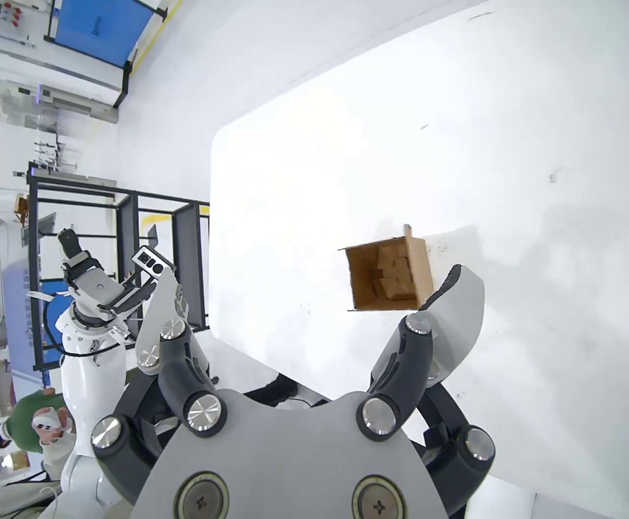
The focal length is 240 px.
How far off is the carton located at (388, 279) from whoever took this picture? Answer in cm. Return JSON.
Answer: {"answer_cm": 34.1}
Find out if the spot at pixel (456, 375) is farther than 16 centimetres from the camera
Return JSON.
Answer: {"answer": true}
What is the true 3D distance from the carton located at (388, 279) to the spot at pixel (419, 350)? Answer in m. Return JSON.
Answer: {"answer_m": 0.287}
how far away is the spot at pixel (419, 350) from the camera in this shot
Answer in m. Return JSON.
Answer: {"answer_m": 0.068}
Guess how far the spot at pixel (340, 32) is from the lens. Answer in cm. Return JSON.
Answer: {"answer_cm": 114.6}
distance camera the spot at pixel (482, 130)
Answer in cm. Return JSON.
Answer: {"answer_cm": 27.2}
